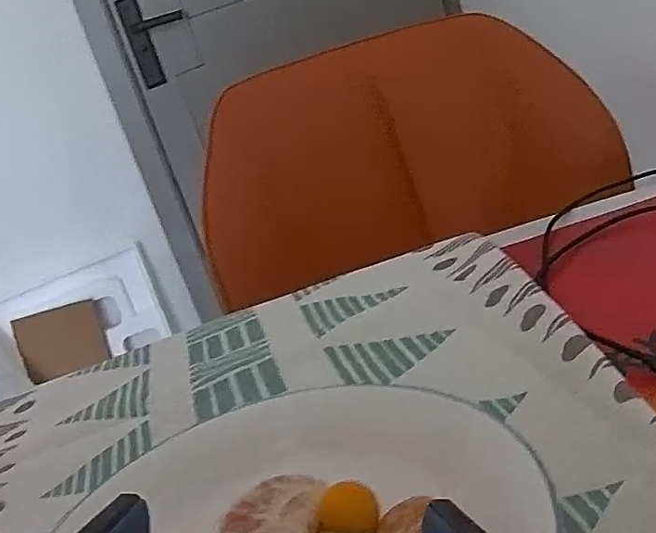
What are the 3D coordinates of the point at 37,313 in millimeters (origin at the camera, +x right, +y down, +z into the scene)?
(-737, 109, 1653)

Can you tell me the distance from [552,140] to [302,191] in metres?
0.280

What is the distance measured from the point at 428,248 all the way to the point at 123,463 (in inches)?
11.09

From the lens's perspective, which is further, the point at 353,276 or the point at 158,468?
the point at 353,276

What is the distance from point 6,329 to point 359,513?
1650mm

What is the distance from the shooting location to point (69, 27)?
152.0 cm

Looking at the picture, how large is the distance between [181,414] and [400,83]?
1.697ft

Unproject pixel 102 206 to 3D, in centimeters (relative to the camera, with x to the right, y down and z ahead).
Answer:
(-55.7, -15.8, 165.9)

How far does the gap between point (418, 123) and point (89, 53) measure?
1079 mm

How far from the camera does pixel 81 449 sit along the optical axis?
1.307 feet

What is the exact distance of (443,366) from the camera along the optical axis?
36.8 cm

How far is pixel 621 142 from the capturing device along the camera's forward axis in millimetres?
709

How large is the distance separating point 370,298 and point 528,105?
15.29 inches

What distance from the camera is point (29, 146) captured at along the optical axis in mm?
1583

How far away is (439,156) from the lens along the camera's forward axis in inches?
30.57

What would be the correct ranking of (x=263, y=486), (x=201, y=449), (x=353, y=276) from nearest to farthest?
(x=263, y=486) < (x=201, y=449) < (x=353, y=276)

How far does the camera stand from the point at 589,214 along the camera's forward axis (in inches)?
20.56

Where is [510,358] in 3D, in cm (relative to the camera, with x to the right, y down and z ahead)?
(9.6, 4.6, 35.0)

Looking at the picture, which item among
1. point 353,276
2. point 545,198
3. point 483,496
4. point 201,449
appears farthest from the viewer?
point 545,198

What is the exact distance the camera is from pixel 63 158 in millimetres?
1607

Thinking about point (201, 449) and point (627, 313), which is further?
point (627, 313)

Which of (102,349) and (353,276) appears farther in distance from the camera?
(102,349)

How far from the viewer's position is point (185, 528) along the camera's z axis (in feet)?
0.917
